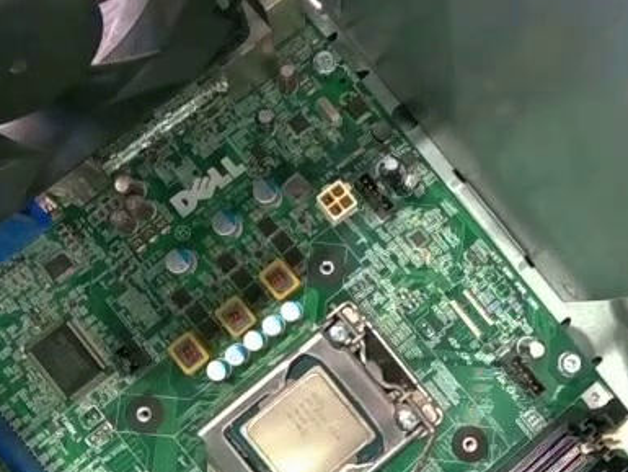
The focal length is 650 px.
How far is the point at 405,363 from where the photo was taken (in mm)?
210

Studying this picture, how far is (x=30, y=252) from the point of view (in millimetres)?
219

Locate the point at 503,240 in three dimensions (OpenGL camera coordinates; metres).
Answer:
(0.067, -0.002, -0.222)

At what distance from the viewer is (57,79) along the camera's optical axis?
136 millimetres

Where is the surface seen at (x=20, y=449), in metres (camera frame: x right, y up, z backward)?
(-0.091, -0.067, -0.206)

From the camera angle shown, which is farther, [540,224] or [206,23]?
[540,224]

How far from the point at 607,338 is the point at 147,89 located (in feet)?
0.564

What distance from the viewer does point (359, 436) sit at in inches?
7.99

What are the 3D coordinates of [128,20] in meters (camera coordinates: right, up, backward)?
(-0.044, 0.052, -0.163)

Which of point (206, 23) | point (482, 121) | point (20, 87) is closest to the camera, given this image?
point (20, 87)

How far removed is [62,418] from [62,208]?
6.8 cm

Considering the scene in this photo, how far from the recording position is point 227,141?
22.4 cm

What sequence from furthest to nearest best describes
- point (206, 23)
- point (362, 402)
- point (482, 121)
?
1. point (362, 402)
2. point (482, 121)
3. point (206, 23)

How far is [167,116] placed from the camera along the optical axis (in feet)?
0.738

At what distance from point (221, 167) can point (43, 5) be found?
0.107 metres

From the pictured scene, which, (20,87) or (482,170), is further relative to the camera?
(482,170)

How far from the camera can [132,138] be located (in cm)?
22.4

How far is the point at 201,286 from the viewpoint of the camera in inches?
8.52

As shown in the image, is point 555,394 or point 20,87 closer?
point 20,87

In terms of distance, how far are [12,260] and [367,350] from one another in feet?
0.391

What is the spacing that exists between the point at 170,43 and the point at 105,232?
8.1cm

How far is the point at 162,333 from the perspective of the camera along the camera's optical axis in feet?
0.705

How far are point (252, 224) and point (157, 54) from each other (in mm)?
71
